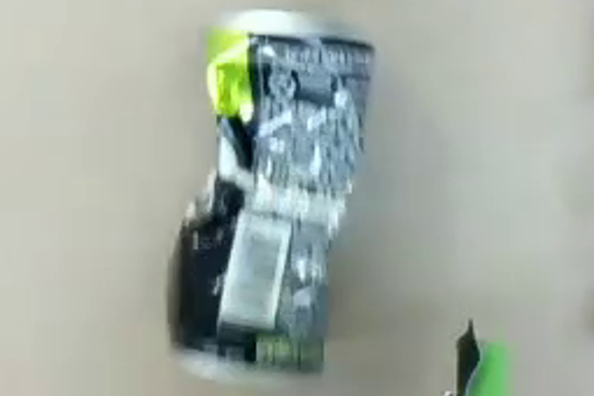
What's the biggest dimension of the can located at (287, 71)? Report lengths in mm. It's about 107 mm long.
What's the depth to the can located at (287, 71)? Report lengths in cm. 24.3 cm or so.
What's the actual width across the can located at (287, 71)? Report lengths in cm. 4.2 cm or so.
